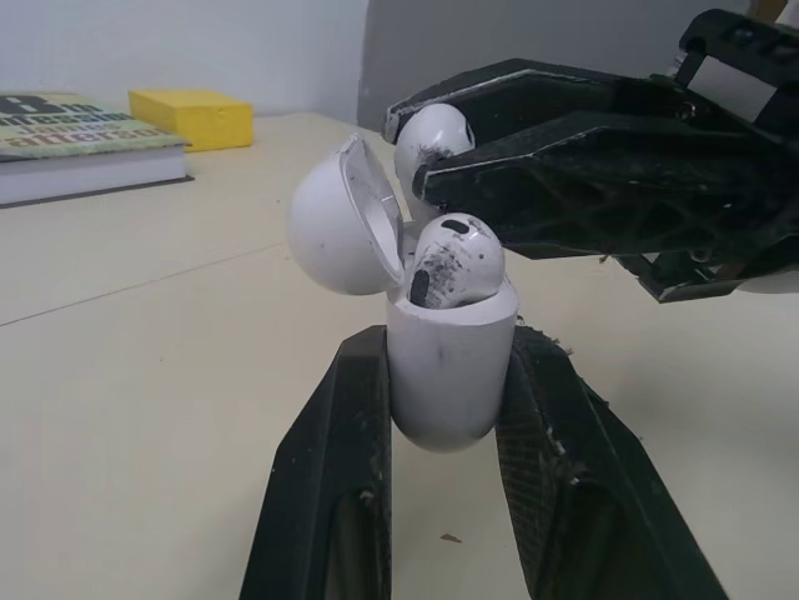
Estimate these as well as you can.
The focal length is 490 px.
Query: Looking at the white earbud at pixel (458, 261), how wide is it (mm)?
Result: 13mm
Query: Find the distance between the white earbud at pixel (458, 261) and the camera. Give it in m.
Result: 0.071m
